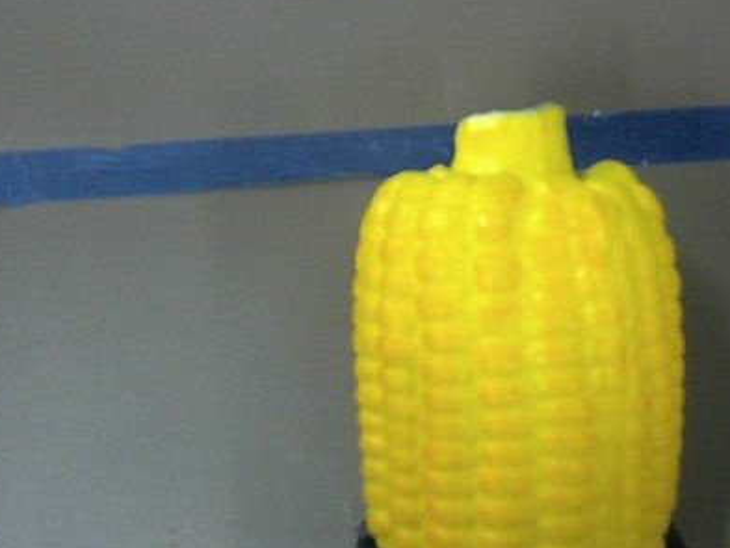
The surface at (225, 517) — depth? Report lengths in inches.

Around 6.6 in.

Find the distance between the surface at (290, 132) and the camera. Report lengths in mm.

Somewhere near 158 mm.

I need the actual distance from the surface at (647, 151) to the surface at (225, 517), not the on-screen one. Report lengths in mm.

104 mm or so.

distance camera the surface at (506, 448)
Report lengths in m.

It's about 0.117 m away.

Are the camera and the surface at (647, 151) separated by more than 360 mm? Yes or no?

no

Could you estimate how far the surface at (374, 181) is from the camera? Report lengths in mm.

It's about 157 mm away.

